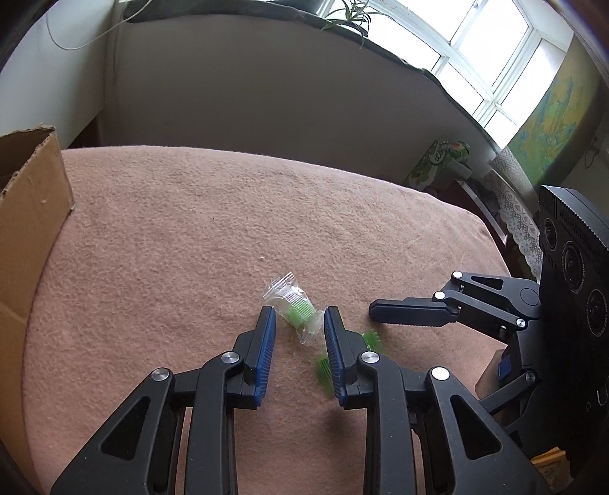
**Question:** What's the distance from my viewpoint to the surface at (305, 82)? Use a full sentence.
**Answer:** Measured from the camera, the surface at (305, 82) is 49.0 cm away.

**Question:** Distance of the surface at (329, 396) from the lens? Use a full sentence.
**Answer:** The distance between the camera and the surface at (329, 396) comes out to 11.1 cm.

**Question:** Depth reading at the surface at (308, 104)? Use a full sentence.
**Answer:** The estimated depth of the surface at (308, 104) from the camera is 54.9 cm.

